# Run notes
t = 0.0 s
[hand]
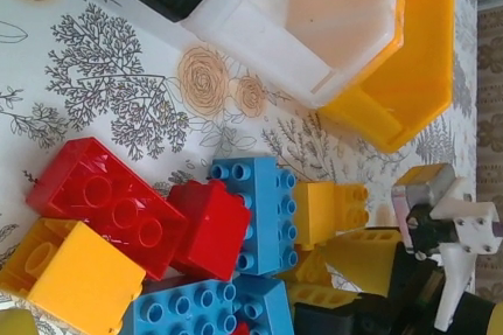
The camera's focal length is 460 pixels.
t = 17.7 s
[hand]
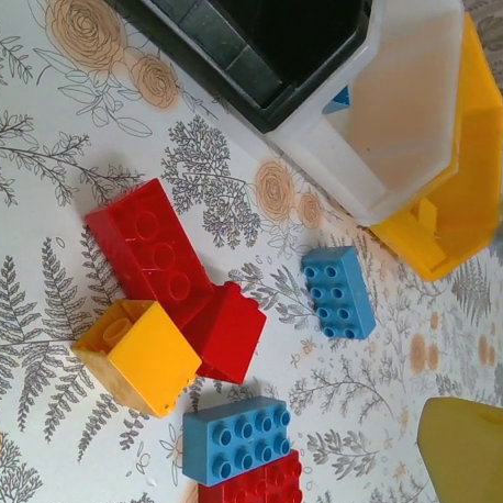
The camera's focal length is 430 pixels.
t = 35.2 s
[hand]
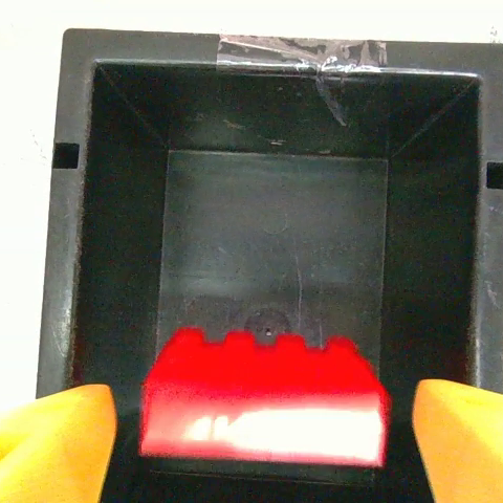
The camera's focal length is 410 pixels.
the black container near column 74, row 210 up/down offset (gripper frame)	0.035 meters up
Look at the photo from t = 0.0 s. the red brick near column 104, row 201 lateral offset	0.063 meters left
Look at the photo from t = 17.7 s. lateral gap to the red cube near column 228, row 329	0.012 meters right
